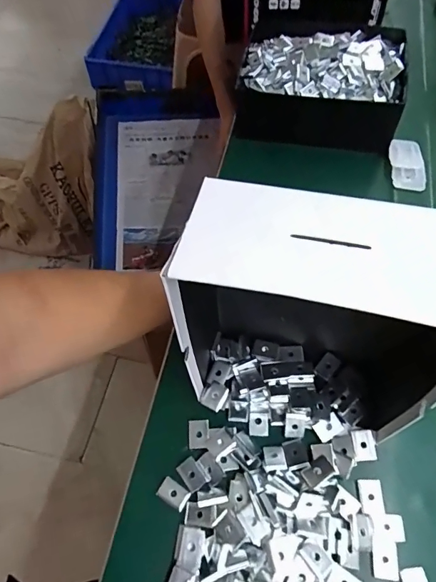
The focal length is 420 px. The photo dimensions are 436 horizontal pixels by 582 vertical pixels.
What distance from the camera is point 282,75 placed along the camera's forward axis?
1.998ft

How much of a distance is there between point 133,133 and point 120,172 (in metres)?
0.127

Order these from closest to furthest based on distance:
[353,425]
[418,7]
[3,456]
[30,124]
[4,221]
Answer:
[353,425]
[418,7]
[3,456]
[4,221]
[30,124]

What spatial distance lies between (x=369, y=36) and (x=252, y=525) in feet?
2.245

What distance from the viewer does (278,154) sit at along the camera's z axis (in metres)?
0.656

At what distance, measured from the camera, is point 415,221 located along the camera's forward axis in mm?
271

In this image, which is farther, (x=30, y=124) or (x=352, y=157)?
(x=30, y=124)

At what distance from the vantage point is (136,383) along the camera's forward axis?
1157 mm

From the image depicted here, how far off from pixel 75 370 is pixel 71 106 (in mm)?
730

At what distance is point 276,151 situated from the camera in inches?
25.73

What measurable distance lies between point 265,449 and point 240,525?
0.237 feet

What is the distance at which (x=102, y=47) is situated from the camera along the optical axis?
166.9 centimetres

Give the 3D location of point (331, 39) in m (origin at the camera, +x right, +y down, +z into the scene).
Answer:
(0.172, -0.382, 0.635)

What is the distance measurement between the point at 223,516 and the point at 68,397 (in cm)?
86.1

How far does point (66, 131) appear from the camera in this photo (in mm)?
1177

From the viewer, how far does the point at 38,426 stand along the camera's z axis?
3.610ft

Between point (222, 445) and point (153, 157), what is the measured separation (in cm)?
88.1

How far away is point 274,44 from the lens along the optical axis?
2.115ft

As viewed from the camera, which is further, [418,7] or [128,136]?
[128,136]

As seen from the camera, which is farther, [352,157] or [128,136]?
[128,136]

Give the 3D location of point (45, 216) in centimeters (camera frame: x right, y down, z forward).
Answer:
(-51.1, -22.2, 122.8)

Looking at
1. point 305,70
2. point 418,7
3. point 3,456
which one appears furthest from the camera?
point 3,456

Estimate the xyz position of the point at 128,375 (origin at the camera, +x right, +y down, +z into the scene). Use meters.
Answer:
(-0.247, 0.234, 1.157)
